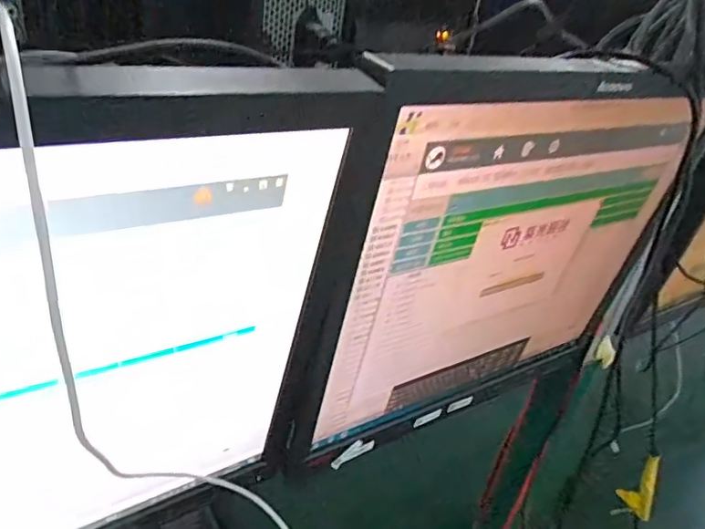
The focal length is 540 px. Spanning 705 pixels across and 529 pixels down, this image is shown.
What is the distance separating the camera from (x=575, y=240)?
18.17 inches

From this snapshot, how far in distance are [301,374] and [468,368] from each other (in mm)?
195

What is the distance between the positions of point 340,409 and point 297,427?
0.113ft

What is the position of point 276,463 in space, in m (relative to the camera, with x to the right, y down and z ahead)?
(-0.057, 0.151, 0.403)

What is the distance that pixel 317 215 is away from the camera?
10.75 inches

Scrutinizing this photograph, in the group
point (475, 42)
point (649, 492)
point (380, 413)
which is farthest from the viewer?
point (649, 492)

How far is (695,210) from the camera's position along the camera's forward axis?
567 mm

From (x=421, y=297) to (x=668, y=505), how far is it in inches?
40.78

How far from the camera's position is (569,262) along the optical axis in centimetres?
48.5

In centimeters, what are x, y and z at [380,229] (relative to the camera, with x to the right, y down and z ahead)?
(1.6, -2.0, 30.9)

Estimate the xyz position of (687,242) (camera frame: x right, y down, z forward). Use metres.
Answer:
(0.357, -0.024, 0.606)

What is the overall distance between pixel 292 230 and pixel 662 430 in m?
1.064

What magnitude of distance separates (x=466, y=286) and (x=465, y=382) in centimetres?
13.1

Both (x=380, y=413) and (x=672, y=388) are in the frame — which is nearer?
(x=380, y=413)

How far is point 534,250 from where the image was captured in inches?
16.97

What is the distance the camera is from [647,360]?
2.282ft

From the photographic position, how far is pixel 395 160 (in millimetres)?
283

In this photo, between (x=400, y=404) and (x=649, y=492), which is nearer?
(x=400, y=404)

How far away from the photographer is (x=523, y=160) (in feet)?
1.151

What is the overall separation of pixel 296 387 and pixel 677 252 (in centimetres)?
46.6

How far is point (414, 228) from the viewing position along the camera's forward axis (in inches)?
12.80

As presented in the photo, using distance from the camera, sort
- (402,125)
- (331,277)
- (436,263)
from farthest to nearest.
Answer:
1. (436,263)
2. (331,277)
3. (402,125)
